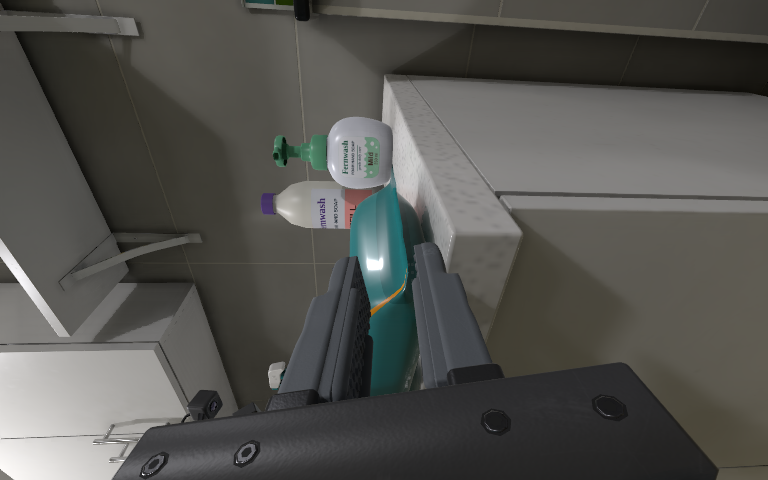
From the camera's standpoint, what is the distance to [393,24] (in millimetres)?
559

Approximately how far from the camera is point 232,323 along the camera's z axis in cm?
93.1

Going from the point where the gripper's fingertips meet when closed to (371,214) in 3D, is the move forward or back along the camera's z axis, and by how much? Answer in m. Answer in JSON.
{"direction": "forward", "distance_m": 0.081}

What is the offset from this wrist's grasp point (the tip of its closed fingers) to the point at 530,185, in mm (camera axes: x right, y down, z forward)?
(95, -54, 73)

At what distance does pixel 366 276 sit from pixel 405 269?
34 mm

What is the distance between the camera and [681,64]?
0.625m

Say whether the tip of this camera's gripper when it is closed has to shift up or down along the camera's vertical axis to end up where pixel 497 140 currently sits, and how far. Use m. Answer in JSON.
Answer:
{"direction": "up", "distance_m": 0.108}

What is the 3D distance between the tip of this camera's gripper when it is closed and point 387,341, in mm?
62

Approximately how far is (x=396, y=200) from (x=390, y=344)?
0.087 metres

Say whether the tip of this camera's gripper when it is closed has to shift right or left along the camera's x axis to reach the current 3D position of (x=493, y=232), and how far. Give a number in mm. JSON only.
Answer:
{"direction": "right", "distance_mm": 54}

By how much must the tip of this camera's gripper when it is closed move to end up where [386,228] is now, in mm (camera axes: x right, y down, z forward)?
(-2, -24, 63)

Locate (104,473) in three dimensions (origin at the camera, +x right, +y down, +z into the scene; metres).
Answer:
(-0.796, 0.665, 0.953)

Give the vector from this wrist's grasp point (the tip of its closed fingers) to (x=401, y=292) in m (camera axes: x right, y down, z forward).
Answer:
(0.006, 0.011, 0.023)

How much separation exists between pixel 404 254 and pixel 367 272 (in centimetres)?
3.3

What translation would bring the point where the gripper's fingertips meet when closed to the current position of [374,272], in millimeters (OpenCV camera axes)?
(-9, 2, 43)

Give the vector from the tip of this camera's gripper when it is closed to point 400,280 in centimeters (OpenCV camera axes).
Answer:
(0.5, 0.5, 2.7)

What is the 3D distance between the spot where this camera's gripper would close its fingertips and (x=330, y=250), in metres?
0.673

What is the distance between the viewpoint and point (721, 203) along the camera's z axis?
22.2cm

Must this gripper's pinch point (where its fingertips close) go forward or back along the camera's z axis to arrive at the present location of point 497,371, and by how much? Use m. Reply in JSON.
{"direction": "back", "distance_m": 0.079}

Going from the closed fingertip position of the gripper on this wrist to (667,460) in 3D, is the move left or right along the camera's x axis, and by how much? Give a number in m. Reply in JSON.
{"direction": "right", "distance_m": 0.035}
